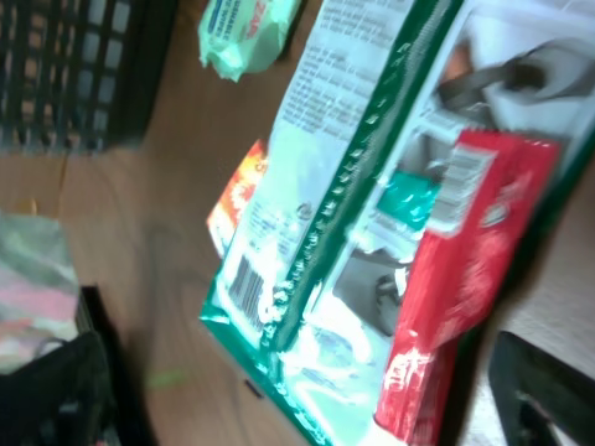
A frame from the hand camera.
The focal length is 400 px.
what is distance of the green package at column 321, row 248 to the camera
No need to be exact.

Around 0.19 m.

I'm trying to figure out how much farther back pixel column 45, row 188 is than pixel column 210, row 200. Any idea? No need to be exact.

Around 0.51 m.

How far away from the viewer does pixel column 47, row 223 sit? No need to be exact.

Around 0.88 m.

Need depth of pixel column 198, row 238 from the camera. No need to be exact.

Around 0.35 m.

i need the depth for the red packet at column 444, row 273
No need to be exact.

Around 0.14 m.

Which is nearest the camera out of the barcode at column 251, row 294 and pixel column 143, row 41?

The barcode at column 251, row 294.

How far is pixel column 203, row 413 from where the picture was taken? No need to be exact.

Around 0.32 m.

